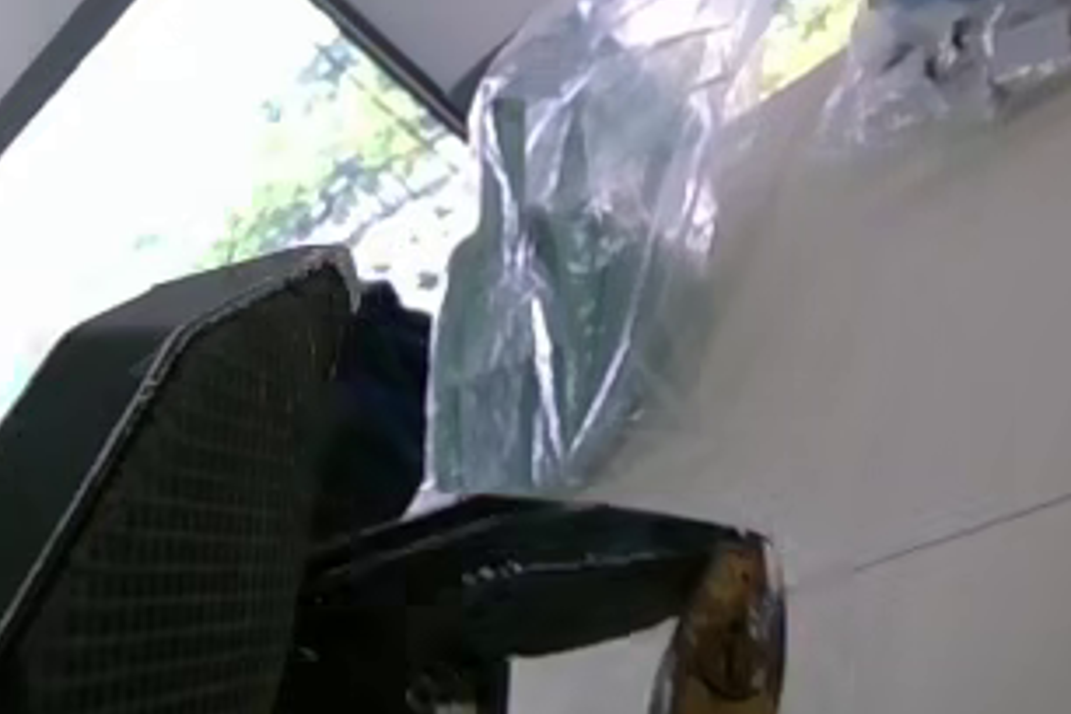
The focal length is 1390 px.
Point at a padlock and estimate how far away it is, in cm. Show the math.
Location: (715, 656)
Edge pixels: (671, 646), (783, 675)
Apparent size = √((783 - 671)² + (675 - 646)²) = 116 px
Actual size ≈ 1.4 cm
Distance from the camera = focal length × actual size / apparent size = 1390 × 1.4 / 116 = 16.8 cm
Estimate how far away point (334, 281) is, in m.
0.096
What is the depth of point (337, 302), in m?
0.096
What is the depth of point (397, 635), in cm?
18.2
